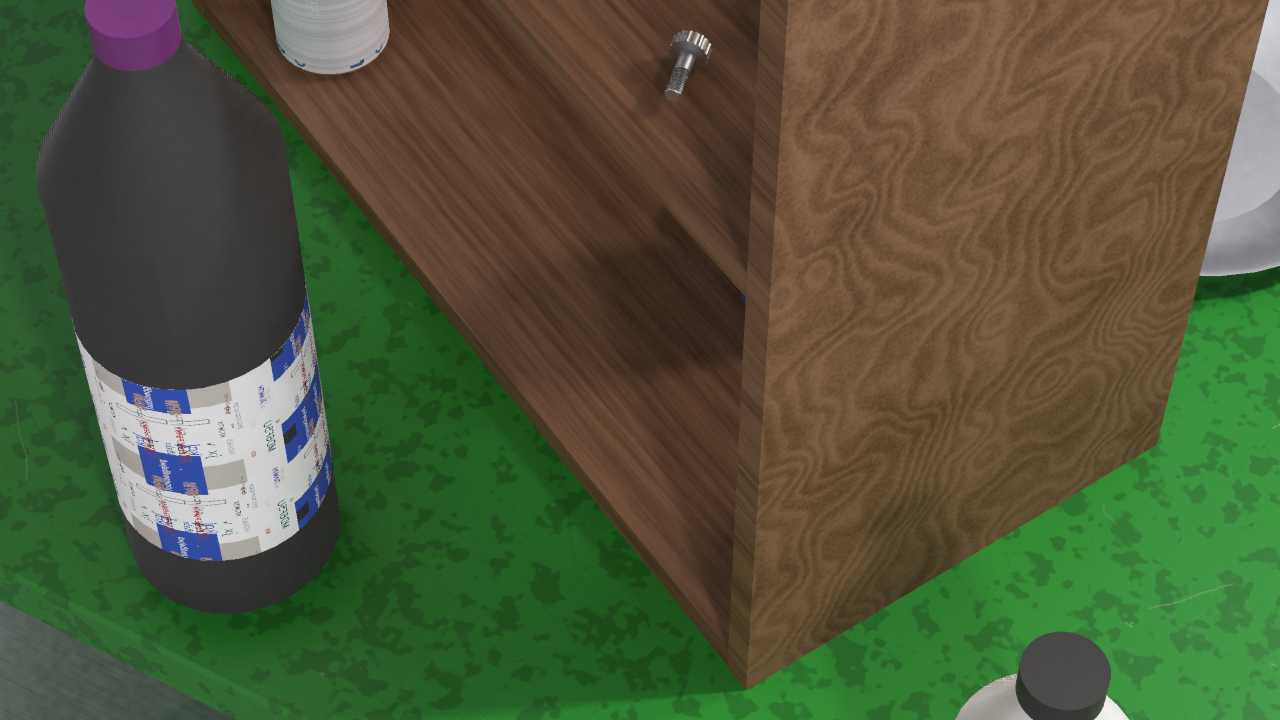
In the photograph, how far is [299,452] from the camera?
1.113 meters

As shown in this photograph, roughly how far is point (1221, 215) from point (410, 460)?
385mm

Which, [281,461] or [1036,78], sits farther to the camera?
[281,461]

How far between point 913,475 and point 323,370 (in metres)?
0.285

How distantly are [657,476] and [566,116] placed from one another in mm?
206

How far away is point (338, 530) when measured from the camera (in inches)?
47.00

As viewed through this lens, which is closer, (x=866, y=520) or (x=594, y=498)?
(x=866, y=520)

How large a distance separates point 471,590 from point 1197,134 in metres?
0.352

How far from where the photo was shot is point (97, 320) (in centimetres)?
102.6

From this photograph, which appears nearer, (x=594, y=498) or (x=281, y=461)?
(x=281, y=461)

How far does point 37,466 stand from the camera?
1214 mm

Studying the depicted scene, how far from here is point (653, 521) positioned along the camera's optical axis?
1.182 meters

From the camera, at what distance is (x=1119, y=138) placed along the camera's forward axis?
1.010 m

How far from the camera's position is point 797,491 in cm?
105.3

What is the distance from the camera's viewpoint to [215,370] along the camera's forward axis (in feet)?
3.416

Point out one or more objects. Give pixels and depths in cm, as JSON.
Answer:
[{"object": "bolt", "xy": [686, 59], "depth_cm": 99.7}]

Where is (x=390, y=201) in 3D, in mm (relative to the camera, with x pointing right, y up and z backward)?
(-112, 71, -1286)

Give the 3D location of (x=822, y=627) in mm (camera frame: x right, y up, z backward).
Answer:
(74, -108, -1150)
